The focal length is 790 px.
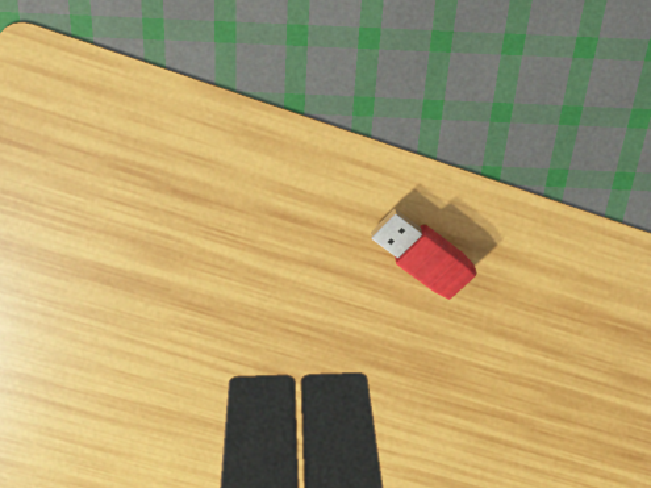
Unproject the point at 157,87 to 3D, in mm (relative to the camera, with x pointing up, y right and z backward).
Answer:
(48, -52, -239)

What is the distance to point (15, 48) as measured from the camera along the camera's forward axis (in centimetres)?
23.2

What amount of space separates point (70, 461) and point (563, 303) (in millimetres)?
202

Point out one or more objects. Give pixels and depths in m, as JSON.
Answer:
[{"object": "USB stick", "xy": [425, 254], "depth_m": 0.261}]

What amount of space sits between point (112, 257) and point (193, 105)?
6.4 cm

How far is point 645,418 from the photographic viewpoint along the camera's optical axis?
12.16 inches

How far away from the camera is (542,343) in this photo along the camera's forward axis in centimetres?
29.0

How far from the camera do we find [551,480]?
1.066 feet

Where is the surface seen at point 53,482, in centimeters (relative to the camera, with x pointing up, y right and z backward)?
(-9.8, -11.2, -32.3)

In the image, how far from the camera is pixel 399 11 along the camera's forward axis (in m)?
0.230

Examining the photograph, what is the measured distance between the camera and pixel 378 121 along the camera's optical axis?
0.247m

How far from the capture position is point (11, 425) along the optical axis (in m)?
0.307

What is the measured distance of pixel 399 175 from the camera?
0.255 m
